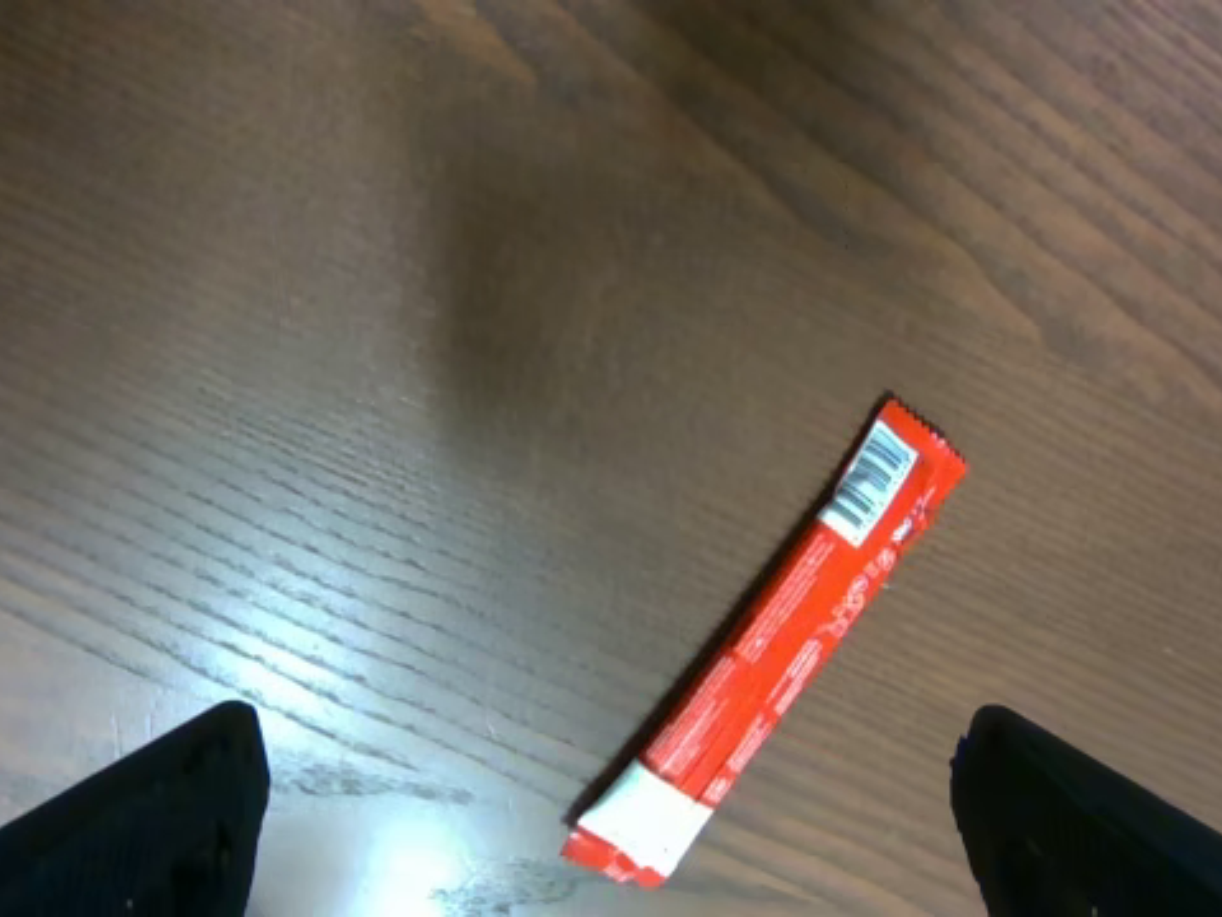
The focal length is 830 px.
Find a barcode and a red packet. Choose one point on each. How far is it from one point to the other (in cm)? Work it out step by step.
Barcode: pixel (879, 472), depth ≈ 23.0 cm
Red packet: pixel (635, 831), depth ≈ 23.1 cm
Difference in the image plane ≈ 12.2 cm
Depth difference = 23.1 − 23.0 = 0.1 cm
Total distance = √(difference in the image plane² + depth difference²) = √(12.2² + 0.1²) = 12.2 cm
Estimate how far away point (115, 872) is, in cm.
6.8
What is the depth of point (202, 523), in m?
0.21
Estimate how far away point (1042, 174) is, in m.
0.23
